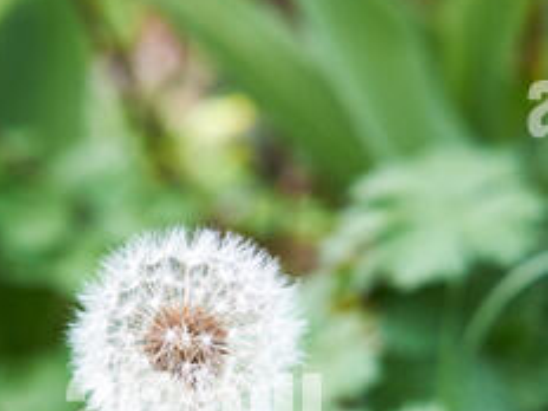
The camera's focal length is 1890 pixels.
**Which is the more distant of the brown seed center located at (185, 341) and point (466, 298)?**
Point (466, 298) is further away.

**Along the viewing direction, how far away is point (119, 362)?**
I'd say 362 mm.

**Give me the range from the camera to point (183, 275).**
Roughly 359 mm.

**In this picture, how far from the camera is point (239, 263)?**
That's 358 mm.

